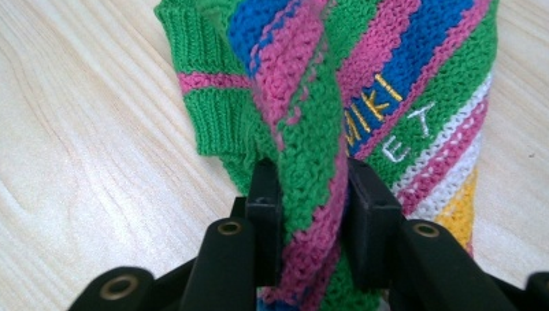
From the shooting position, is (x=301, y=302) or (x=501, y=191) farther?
(x=501, y=191)

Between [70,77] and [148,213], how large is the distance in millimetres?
74

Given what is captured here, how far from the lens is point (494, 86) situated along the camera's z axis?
119mm

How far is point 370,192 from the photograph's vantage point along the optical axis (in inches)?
2.96

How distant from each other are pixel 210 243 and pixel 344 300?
0.131 feet

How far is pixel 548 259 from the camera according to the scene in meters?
0.104

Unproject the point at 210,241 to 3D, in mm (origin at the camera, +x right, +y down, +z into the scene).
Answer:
(-14, 19, 65)

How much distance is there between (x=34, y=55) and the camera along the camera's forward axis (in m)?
0.142

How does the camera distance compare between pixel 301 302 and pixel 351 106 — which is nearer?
pixel 301 302

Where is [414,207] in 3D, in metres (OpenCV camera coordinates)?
(0.042, 0.016, 0.089)

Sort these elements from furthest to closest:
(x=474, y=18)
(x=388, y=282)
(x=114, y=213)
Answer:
(x=114, y=213) > (x=474, y=18) > (x=388, y=282)

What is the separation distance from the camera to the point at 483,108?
0.296ft

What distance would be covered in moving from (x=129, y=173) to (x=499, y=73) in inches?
6.22

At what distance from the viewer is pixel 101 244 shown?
120mm

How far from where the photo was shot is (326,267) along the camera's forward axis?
0.262 ft

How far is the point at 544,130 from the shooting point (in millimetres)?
113

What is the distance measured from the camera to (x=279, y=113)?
0.251 ft

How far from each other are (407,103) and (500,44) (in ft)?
0.215

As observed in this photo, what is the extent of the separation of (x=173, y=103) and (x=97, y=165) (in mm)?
41

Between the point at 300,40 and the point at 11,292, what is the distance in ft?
0.478

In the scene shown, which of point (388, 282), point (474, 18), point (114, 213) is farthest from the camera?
point (114, 213)

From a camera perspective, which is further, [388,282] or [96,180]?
[96,180]

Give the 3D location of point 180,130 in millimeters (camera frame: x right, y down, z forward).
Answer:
(-40, -10, 127)
